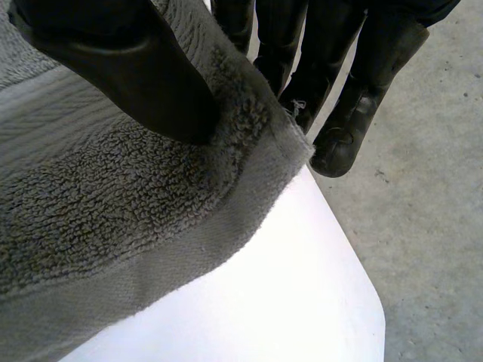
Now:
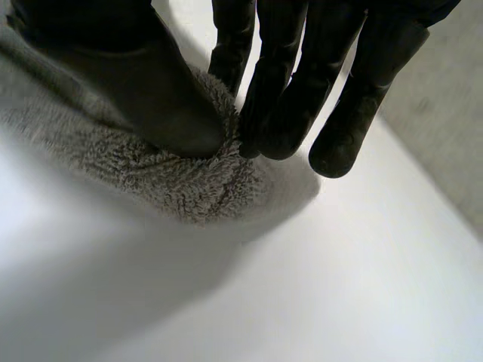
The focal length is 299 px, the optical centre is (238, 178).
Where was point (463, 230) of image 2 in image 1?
[327, 211]
